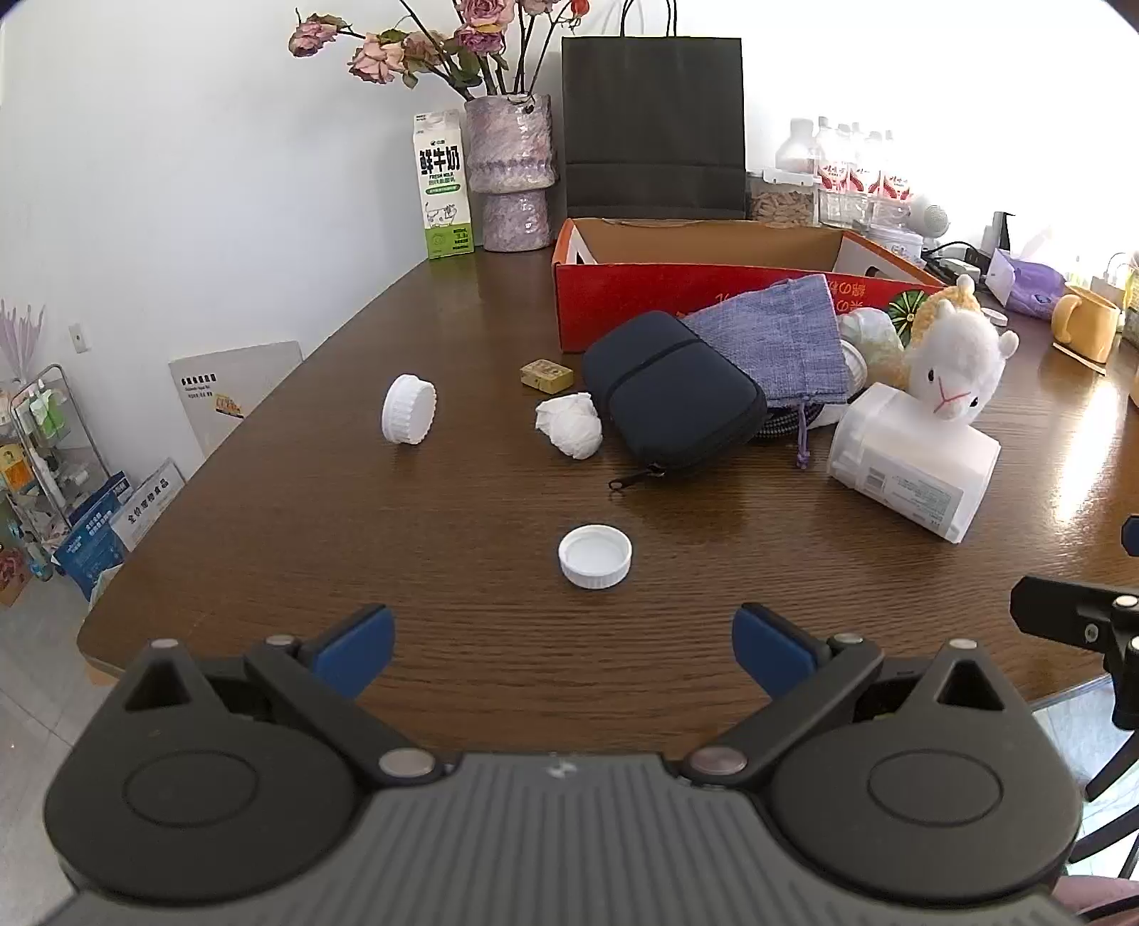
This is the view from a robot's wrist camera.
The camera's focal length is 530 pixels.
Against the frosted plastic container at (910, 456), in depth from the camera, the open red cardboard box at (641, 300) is farther.
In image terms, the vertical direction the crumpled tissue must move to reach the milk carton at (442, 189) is up.
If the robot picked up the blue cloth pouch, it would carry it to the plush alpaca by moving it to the right in the frame.
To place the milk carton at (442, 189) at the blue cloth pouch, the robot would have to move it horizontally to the right in the image.
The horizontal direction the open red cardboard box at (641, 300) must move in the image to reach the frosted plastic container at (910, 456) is right.
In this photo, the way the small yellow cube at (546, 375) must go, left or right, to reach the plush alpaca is right.
